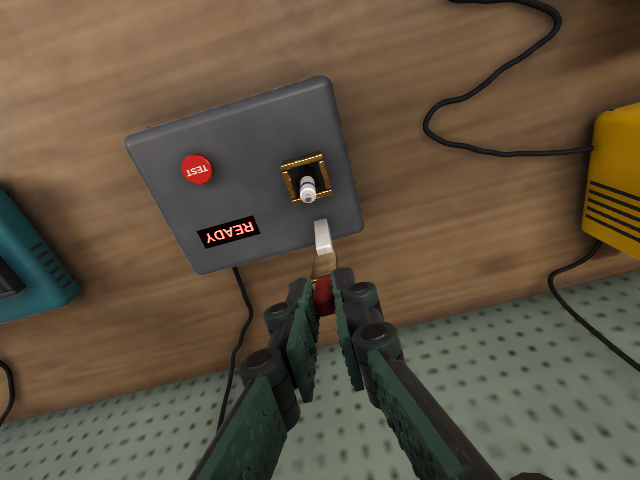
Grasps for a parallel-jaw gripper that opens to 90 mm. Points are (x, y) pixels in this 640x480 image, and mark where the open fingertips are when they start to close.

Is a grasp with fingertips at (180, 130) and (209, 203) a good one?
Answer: Yes

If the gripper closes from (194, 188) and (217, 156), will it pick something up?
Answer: Yes

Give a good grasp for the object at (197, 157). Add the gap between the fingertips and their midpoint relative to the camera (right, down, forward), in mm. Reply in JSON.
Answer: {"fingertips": [[179, 146], [218, 188]], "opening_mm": 50, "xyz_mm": [-113, -67, 291]}

